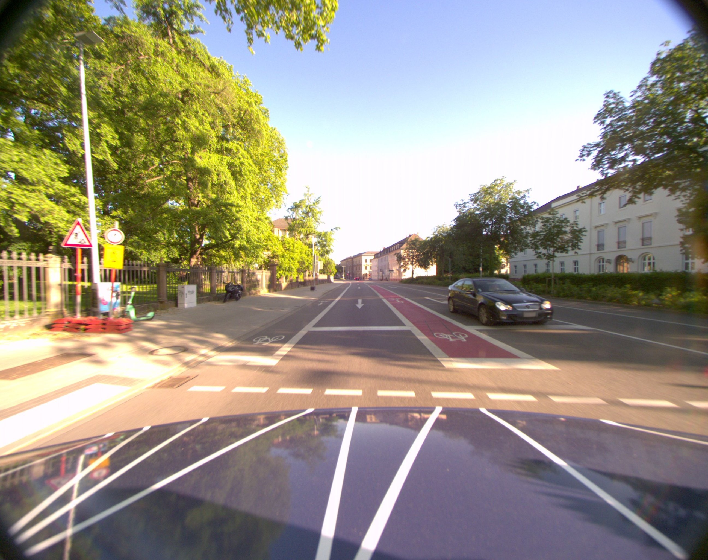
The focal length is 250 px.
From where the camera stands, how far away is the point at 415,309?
40.2 ft

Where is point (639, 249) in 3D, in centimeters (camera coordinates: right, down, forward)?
(3453, -402, 3018)

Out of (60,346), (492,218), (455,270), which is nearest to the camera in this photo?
(60,346)

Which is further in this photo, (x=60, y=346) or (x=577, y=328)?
(x=577, y=328)

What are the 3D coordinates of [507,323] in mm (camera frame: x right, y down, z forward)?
(4069, 1088, 6661)

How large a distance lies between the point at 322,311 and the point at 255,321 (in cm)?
363

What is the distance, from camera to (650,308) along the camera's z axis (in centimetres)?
1132

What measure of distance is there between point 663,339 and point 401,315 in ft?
23.7

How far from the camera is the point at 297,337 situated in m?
7.30

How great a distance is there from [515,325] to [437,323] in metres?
2.36

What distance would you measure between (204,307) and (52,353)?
22.9 feet

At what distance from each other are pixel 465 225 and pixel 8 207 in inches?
1088

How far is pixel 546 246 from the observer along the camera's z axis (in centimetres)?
1711

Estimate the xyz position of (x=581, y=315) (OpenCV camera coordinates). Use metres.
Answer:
(8.81, 1.28, 9.69)

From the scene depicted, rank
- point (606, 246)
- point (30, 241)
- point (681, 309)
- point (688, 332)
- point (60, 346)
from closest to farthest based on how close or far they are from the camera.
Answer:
point (60, 346) < point (688, 332) < point (681, 309) < point (30, 241) < point (606, 246)

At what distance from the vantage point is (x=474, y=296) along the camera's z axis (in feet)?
26.4

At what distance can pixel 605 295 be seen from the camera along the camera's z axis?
1524cm

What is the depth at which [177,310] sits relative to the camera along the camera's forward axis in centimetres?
1109

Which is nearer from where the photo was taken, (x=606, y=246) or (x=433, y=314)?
(x=433, y=314)

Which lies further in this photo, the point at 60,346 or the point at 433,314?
the point at 433,314

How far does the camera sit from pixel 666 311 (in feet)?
34.7

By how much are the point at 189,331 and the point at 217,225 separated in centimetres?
726

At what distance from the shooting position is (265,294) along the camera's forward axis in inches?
842
